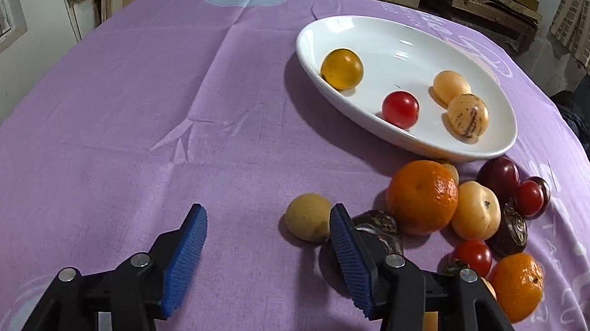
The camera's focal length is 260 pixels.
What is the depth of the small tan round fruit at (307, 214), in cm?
14.4
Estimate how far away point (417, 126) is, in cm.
20.7
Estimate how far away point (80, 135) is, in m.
0.195
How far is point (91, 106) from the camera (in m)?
0.224
